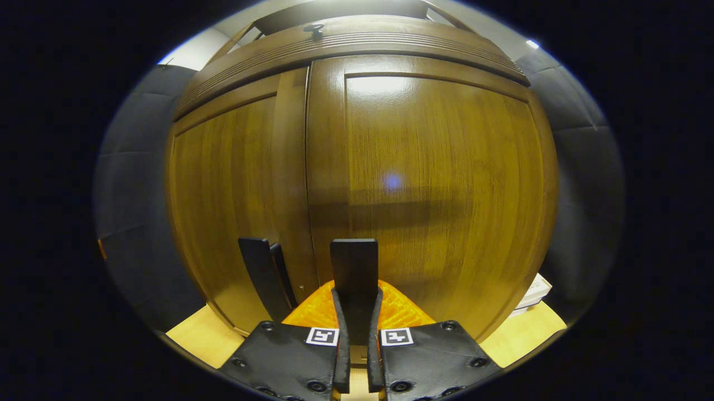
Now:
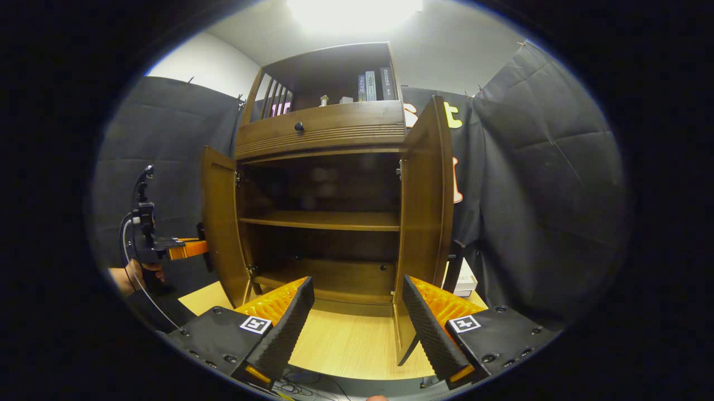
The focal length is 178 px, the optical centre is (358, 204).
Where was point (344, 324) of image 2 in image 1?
hidden
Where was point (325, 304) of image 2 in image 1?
hidden
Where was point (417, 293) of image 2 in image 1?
on the gripper
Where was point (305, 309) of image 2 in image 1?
on the gripper
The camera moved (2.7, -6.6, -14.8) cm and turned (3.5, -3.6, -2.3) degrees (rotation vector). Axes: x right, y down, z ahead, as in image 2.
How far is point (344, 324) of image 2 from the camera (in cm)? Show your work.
In image 1: hidden, so can't triangulate
Estimated depth: about 45.4 cm
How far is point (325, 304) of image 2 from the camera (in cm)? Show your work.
In image 1: hidden, so can't triangulate
Estimated depth: about 56.9 cm
